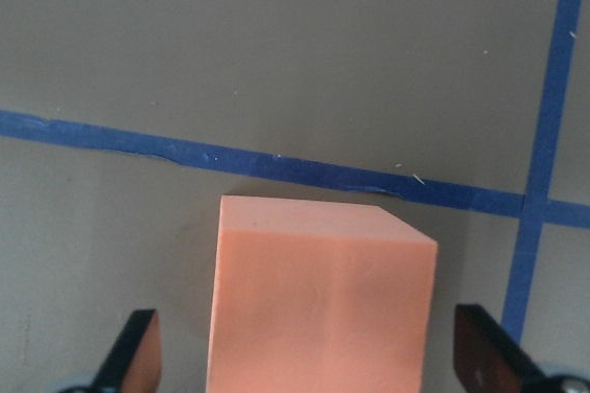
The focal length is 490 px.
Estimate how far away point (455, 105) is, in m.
0.192
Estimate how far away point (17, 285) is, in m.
0.185
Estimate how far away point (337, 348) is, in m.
0.132
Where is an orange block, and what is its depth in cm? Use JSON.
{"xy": [324, 283], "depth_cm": 13.1}
